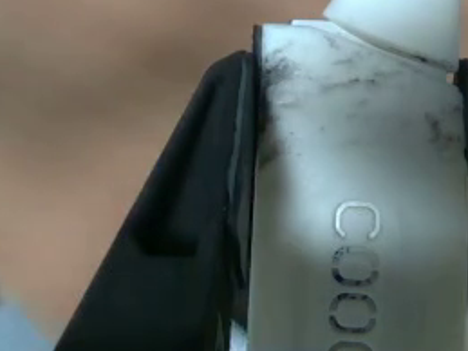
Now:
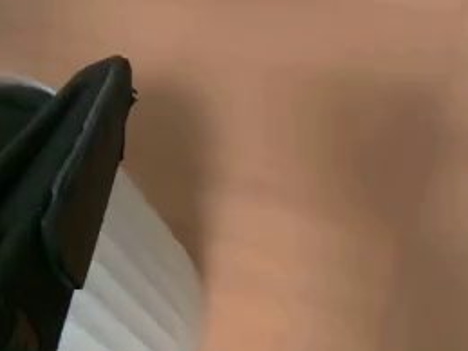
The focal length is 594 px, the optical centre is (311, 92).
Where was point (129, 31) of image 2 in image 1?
hidden
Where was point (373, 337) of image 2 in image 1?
out of view
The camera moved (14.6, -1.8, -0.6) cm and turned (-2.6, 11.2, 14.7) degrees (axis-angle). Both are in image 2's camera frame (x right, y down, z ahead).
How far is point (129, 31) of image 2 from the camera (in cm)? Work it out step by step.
Match in image 1: hidden, so can't triangulate
Estimated depth ≈ 63.7 cm
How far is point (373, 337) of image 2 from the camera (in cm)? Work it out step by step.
Match in image 1: out of view, so can't triangulate
Estimated depth ≈ 39.8 cm
